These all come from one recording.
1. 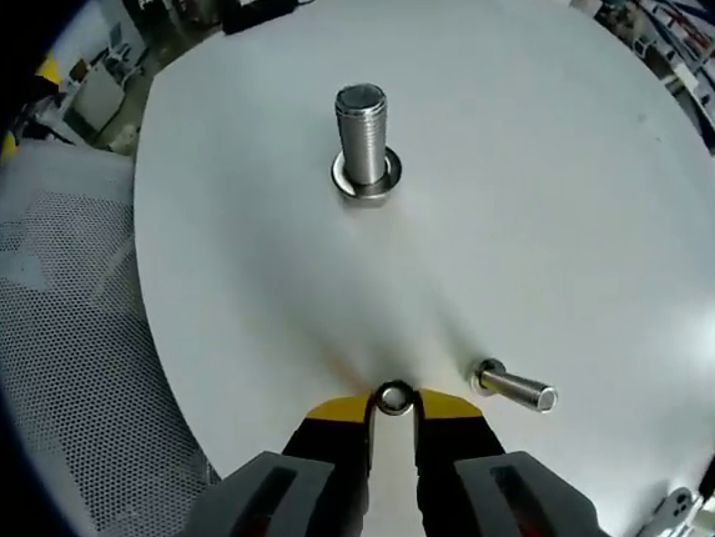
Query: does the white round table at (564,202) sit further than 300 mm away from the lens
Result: no
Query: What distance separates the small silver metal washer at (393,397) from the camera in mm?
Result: 121 mm
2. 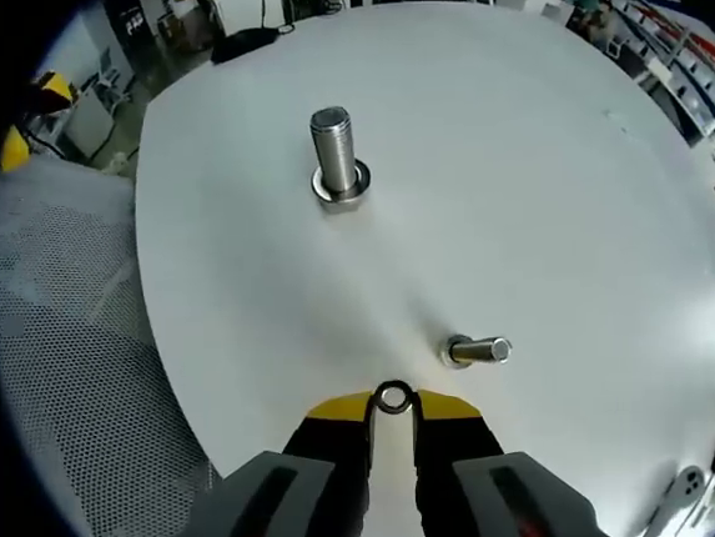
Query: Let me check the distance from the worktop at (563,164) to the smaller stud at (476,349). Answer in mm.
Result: 214 mm
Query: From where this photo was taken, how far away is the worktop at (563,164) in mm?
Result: 180 mm
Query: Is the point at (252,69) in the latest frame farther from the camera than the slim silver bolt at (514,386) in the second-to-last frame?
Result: yes
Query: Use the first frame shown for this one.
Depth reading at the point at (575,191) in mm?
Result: 141 mm
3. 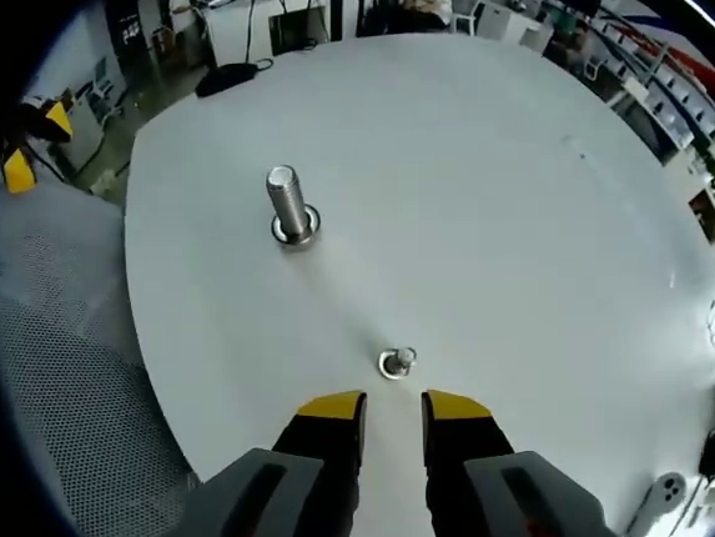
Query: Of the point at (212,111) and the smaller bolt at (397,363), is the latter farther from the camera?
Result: no
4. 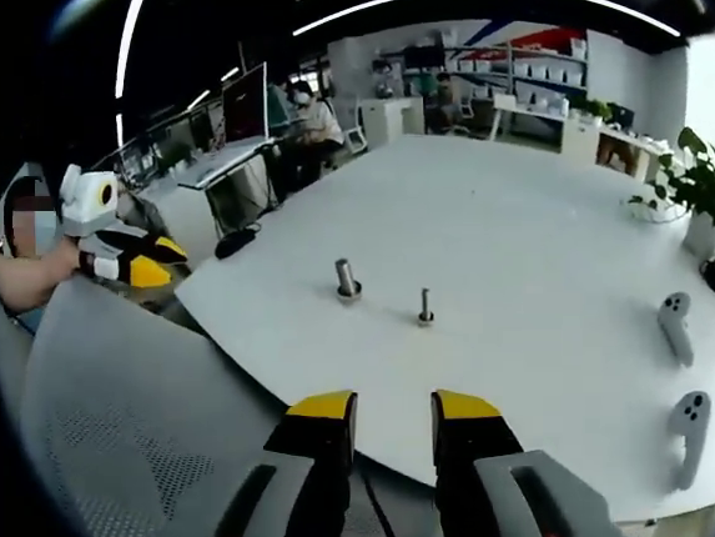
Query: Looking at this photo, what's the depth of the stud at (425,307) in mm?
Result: 311 mm
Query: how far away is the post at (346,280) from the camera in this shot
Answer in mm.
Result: 360 mm
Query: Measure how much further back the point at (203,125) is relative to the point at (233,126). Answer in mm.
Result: 2849 mm
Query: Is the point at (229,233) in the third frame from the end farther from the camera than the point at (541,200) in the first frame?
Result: yes
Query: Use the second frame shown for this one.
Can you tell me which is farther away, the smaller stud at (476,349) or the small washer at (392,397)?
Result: the small washer
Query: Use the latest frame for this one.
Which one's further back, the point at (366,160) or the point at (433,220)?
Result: the point at (366,160)
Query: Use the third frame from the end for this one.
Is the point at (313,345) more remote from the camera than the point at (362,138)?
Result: no
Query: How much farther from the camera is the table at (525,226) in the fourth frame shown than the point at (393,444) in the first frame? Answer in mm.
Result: 327 mm
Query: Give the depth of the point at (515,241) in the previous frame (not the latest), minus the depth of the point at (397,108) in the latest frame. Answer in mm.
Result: -3096 mm
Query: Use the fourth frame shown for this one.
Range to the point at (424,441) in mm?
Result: 213 mm
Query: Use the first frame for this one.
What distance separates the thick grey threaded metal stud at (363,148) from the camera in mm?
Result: 106 mm
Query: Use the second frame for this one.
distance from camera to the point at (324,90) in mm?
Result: 221 mm
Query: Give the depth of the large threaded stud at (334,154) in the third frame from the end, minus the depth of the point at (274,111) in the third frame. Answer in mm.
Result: -161 mm
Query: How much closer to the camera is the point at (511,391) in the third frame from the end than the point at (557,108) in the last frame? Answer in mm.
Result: 1810 mm
